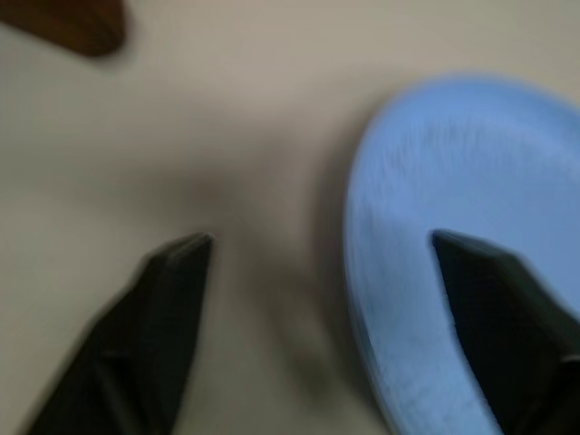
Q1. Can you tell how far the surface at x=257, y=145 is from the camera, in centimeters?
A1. The camera is 13.9 centimeters from the surface at x=257, y=145.

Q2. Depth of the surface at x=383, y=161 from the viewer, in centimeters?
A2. Approximately 14.2 centimeters.

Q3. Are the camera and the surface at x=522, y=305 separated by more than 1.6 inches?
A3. Yes

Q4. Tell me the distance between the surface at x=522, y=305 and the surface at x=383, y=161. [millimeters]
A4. Close to 84 millimeters.

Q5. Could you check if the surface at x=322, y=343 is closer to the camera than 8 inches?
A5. Yes

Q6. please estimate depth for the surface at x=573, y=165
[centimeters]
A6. It's about 18.8 centimeters away.

